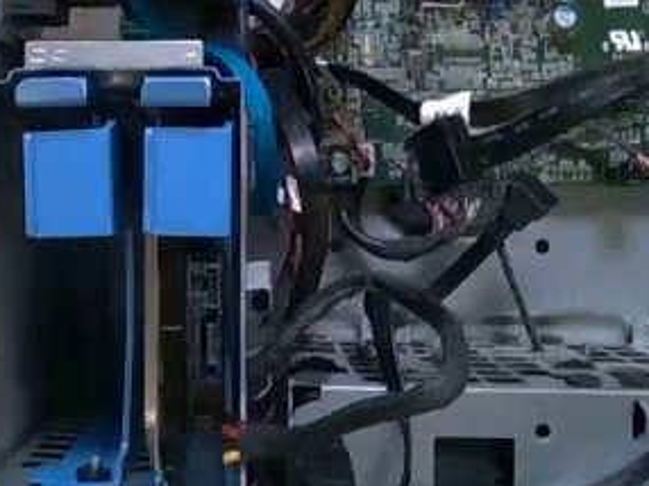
Operator: Please determine whether the spot at pixel (139, 316) is closer to the camera than the spot at pixel (486, 253). (yes/no)
Robot: yes
Operator: Tell me the distance from the viewpoint to the spot at pixel (443, 203). In inches, please.
Robot: The estimated depth of the spot at pixel (443, 203) from the camera is 13.8 inches.
Operator: Find the depth of the spot at pixel (282, 219). In inches, please.
Robot: Along the camera's viewing axis, the spot at pixel (282, 219) is 10.7 inches out.
Operator: Where along the depth axis is the spot at pixel (137, 105), counting from the camera? In inches, please.
Robot: The estimated depth of the spot at pixel (137, 105) from the camera is 8.8 inches.
Operator: I'd like the distance from the camera to the spot at pixel (493, 391). In inches, please.
Robot: The camera sees the spot at pixel (493, 391) at a depth of 11.1 inches.
Operator: Range to the spot at pixel (112, 423)? In inches, please.
Robot: The distance between the lens and the spot at pixel (112, 423) is 11.6 inches.
Operator: If I drew a straight line from the spot at pixel (493, 391) to the spot at pixel (112, 423), how long would it be? In inches, please.
Robot: The 3D distance between the spot at pixel (493, 391) and the spot at pixel (112, 423) comes to 4.8 inches.
Operator: If you stretched a string from the spot at pixel (486, 253) straight to the spot at pixel (282, 219), how long would it be? In inches, please.
Robot: Straight-line distance, the spot at pixel (486, 253) to the spot at pixel (282, 219): 4.0 inches.
